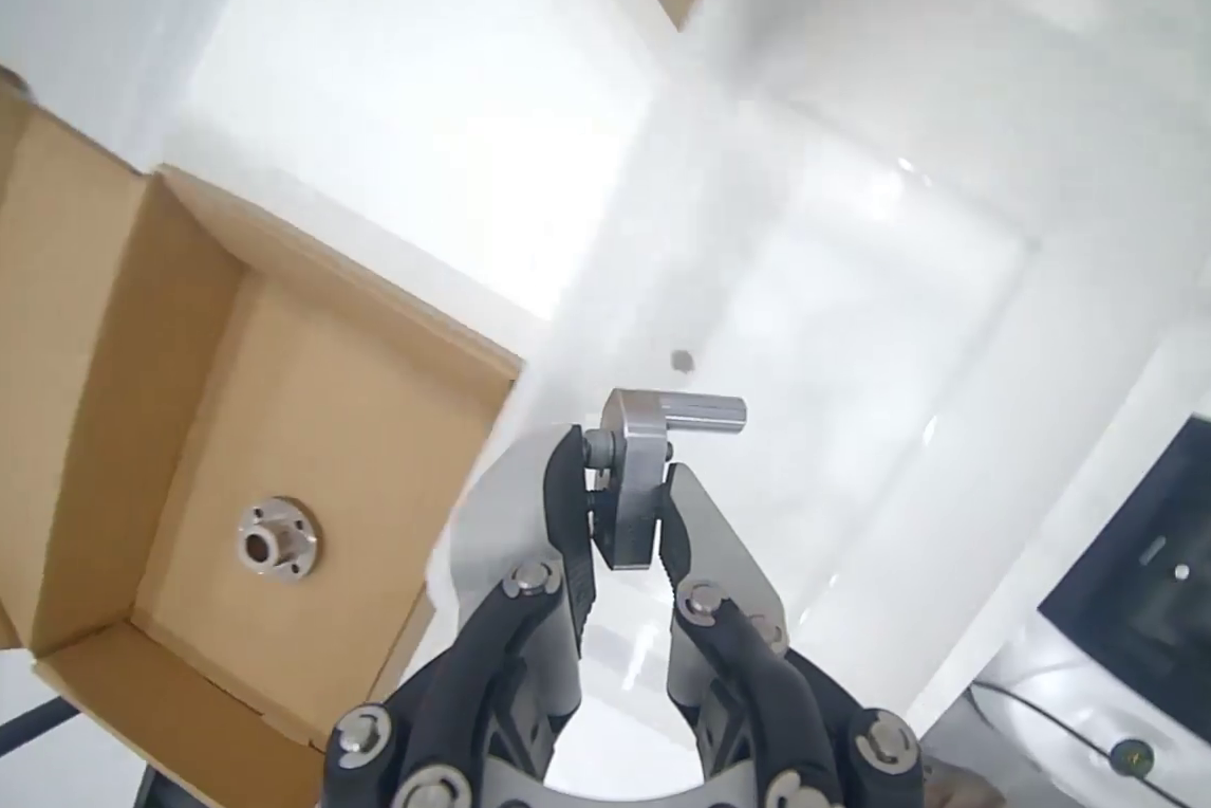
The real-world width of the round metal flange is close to 2.1in.
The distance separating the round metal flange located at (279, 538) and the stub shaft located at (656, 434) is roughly 11.3in.
